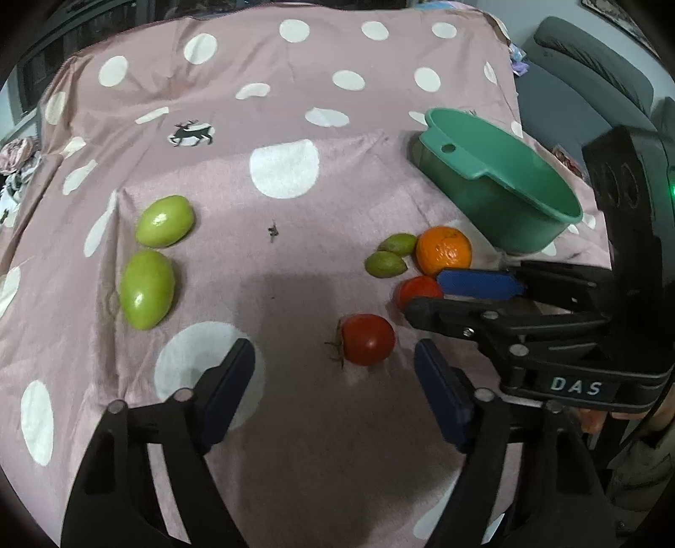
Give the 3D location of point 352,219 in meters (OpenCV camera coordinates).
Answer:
(0.012, -0.046, 0.213)

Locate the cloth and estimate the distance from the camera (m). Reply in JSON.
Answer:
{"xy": [274, 105], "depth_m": 0.347}

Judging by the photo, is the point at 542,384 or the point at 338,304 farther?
the point at 338,304

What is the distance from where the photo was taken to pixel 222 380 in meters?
0.079

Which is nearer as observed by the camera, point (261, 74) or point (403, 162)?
point (403, 162)

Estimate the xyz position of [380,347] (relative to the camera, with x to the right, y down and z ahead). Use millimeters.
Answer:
(23, 39, 133)

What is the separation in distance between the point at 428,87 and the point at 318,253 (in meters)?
0.556

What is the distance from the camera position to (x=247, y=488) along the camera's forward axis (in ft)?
0.296

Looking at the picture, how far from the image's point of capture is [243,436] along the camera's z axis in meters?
0.110

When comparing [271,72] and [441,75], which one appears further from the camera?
[441,75]

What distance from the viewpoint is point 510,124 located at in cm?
49.4

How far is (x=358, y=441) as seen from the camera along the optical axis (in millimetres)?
118

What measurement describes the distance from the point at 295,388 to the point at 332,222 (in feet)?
0.436

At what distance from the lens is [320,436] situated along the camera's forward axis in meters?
0.117

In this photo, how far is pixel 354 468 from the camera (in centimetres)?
10.7

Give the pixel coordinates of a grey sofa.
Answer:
(598,67)

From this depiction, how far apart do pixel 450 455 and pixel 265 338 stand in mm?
132

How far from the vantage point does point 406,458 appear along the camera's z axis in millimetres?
112

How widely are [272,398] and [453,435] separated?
0.096 metres

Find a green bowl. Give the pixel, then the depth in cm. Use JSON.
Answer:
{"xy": [501, 198], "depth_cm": 17.1}
